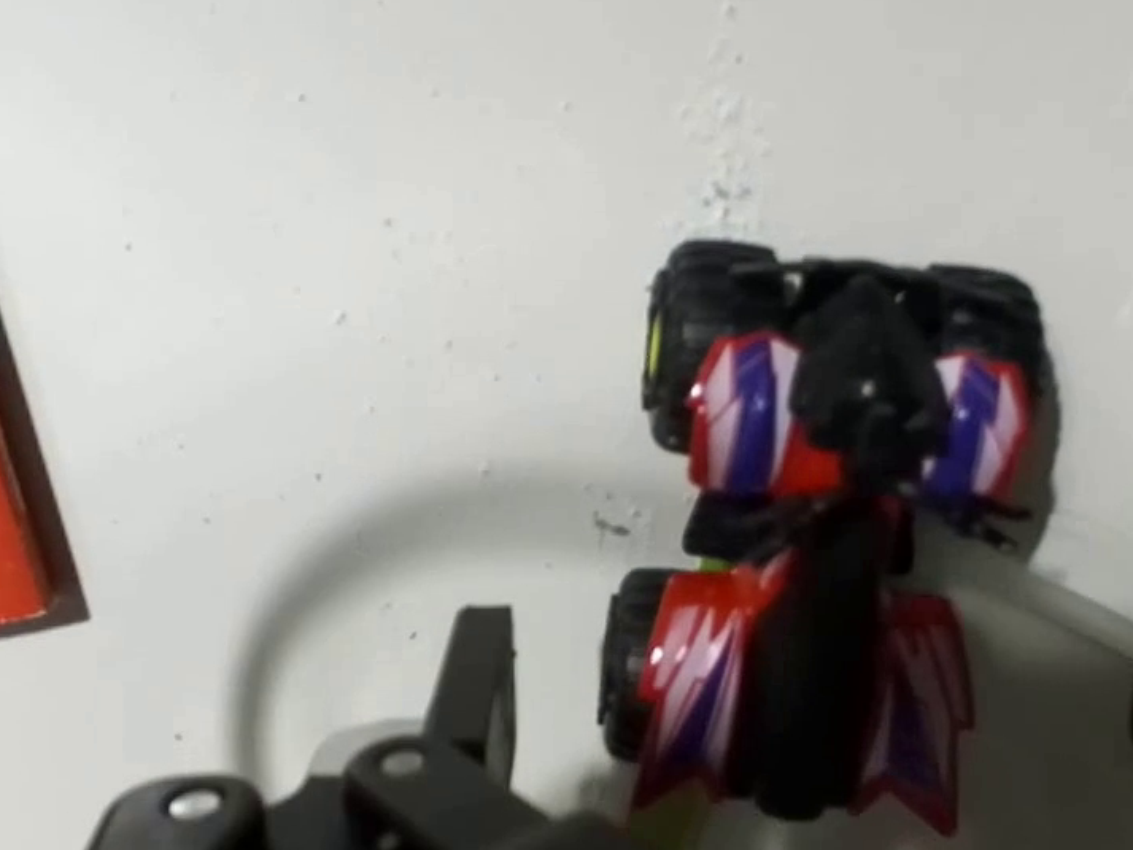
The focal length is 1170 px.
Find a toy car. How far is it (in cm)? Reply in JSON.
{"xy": [841, 374], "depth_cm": 14.0}
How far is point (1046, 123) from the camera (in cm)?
17.0
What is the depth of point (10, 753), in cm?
20.5
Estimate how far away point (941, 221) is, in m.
0.175
